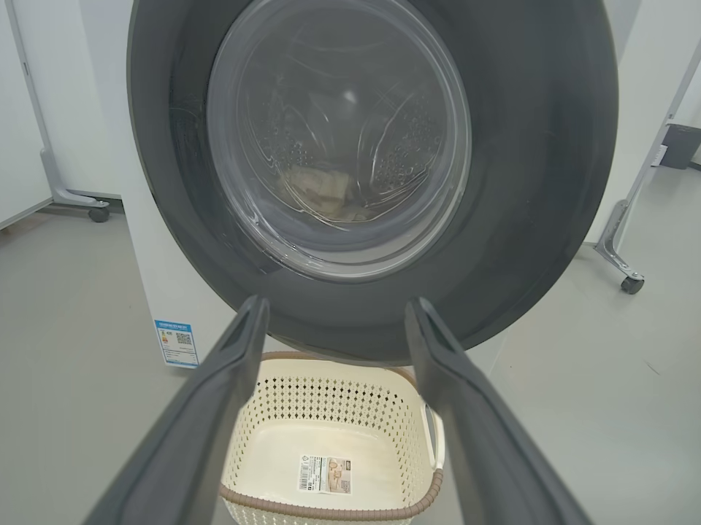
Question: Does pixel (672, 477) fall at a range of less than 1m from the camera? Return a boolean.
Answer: True

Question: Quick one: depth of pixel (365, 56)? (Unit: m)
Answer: 0.394

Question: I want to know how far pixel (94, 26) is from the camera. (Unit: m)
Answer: 0.366

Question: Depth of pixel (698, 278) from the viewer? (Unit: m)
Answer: 1.208

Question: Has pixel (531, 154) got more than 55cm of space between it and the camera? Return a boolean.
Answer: False

